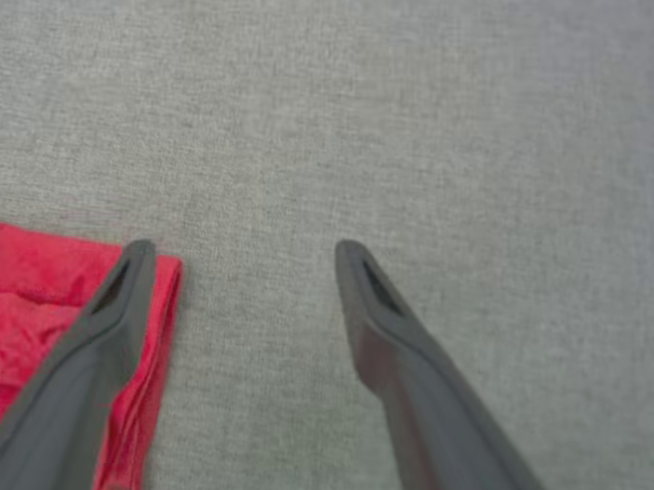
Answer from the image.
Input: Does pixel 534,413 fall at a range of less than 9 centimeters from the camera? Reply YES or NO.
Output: NO
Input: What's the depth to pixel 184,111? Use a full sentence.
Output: The estimated depth of pixel 184,111 from the camera is 17.6 centimeters.
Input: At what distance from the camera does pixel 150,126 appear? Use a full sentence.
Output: From the lens, pixel 150,126 is about 17.2 centimeters away.
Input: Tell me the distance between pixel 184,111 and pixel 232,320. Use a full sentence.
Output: The distance separating pixel 184,111 and pixel 232,320 is roughly 8.6 centimeters.
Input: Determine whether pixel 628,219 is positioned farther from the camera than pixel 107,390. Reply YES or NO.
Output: YES
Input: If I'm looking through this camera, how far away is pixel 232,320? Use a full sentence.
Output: In camera coordinates, pixel 232,320 has a depth of 16.2 centimeters.
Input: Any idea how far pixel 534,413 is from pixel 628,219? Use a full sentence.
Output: The straight-line distance between pixel 534,413 and pixel 628,219 is 8.6 centimeters.
